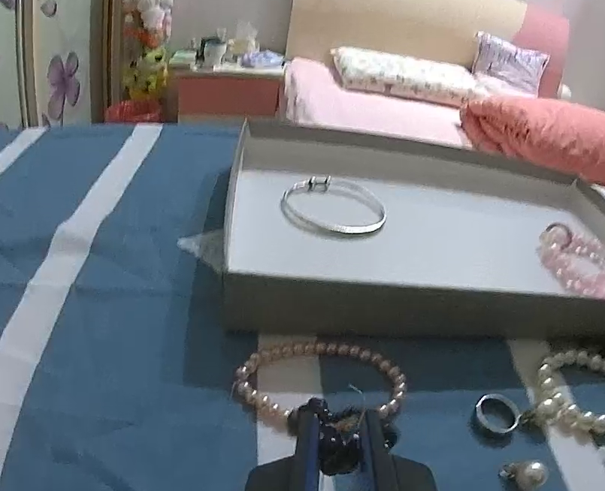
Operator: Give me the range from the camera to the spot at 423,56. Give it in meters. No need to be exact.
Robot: ~2.1 m
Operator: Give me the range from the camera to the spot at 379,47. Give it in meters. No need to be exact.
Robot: ~2.1 m
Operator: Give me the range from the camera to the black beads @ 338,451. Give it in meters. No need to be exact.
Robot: ~0.1 m
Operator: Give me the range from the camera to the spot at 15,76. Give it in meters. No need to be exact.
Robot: ~1.2 m
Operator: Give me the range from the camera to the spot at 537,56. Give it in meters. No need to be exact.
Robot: ~2.0 m
